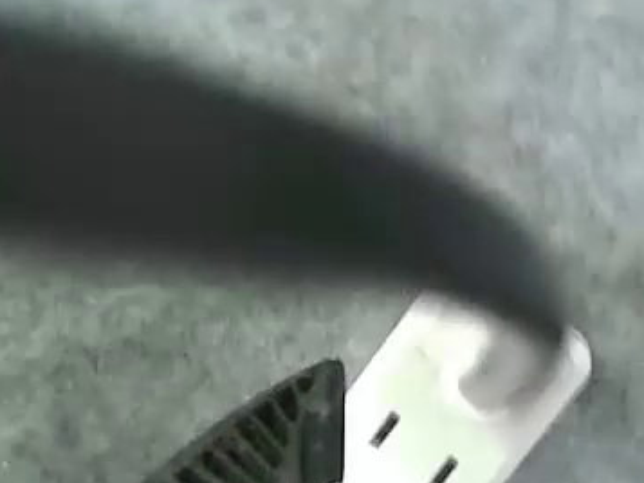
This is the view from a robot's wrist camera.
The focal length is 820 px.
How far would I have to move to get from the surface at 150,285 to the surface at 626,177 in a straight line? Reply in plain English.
The direct distance between the surface at 150,285 and the surface at 626,177 works out to 10.2 cm.
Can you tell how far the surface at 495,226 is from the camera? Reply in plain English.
The depth at the surface at 495,226 is 16.4 cm.
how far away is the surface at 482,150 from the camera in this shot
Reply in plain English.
Measured from the camera, the surface at 482,150 is 16.6 cm away.
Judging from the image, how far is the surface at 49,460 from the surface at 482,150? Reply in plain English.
In the real scene, the surface at 49,460 and the surface at 482,150 are separated by 11.2 cm, point to point.
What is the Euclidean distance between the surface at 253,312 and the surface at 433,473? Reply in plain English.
The distance separating the surface at 253,312 and the surface at 433,473 is roughly 5.0 cm.
